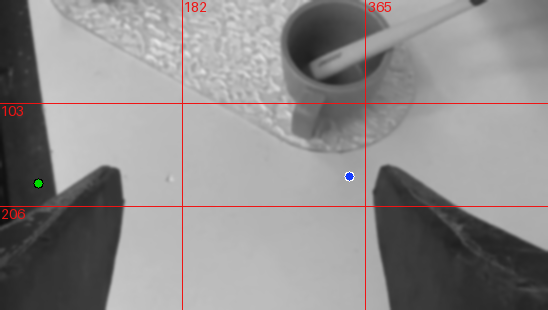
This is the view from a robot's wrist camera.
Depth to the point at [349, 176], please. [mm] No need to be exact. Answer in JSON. {"value_mm": 364}
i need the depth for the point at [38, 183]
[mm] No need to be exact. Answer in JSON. {"value_mm": 366}
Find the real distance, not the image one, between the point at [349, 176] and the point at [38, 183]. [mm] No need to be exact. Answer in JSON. {"value_mm": 197}
